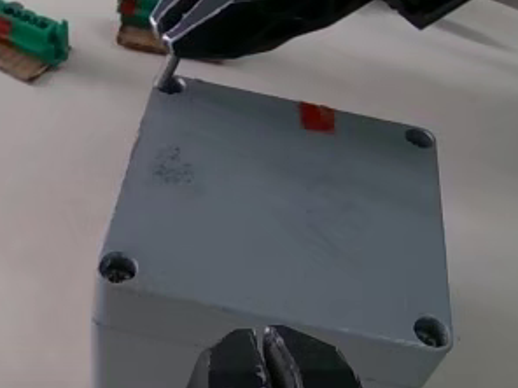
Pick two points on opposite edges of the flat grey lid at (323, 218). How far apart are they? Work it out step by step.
True size ~ 7.5 cm
Endpoints: (124, 180), (444, 241)
Size in the image = sqrt((444 - 124)**2 + (241 - 180)**2) = 326 px
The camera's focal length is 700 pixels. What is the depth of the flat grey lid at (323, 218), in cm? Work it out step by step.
Depth = focal length * true size / size in the image = 700 * 7.5 / 326 = 16.1 cm
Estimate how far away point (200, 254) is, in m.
0.15
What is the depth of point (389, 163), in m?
0.17
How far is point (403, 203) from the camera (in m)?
0.17
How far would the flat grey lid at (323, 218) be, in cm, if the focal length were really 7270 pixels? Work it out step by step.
Depth = focal length * true size / size in the image = 7270 * 7.5 / 326 = 167.3 cm
